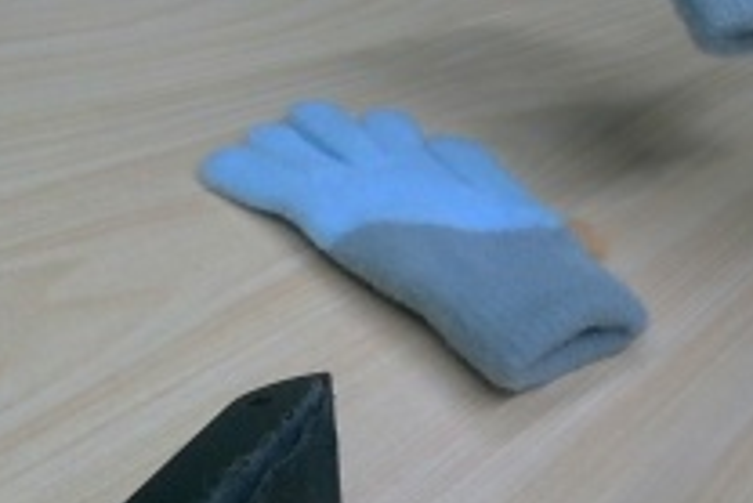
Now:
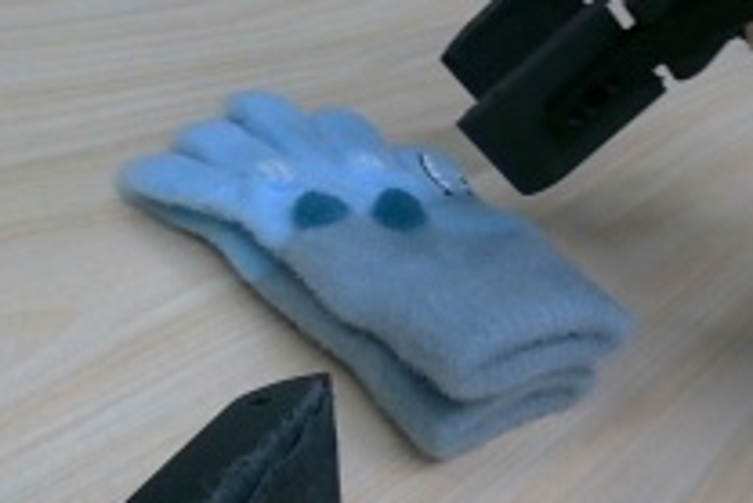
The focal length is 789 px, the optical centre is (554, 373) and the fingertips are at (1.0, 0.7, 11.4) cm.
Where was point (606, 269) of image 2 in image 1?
[652, 232]
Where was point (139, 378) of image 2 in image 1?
[234, 342]
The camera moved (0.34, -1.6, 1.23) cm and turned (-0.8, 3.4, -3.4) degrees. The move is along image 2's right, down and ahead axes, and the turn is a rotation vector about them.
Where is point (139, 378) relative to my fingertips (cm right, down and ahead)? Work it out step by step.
Same point in image 1: (234, 342)
Lens distortion: small
Corrected for the turn = (234, 342) rotated by (0.8, -3.4, 3.4) degrees = (181, 309)
Parallax in y = 309 - 378 = -69 px
Pixels from centre = 309 - 373 = -64 px
Depth = (focal length * move down - pixels from centre * move ahead) / parallax = (789 * (-1.6) - (-64) * 1.23) / (-69) = (-1262.4 - (-78.72)) / (-69) = -1183.68 / (-69) = 17.2 cm
Right of the camera = (x - centre x) * depth / focal length = (139 - 554) * 17.2 / 789 = -9.0 cm
Down from the camera = (y - centre y) * depth / focal length = (378 - 373) * 17.2 / 789 = 0.1 cm
Offset = (right, down, depth) - fingertips = (-9.0, 0.1, 17.2) - (1.0, 0.7, 11.4) = (-10.0, -0.6, 5.8) cm
Between the fingers? no
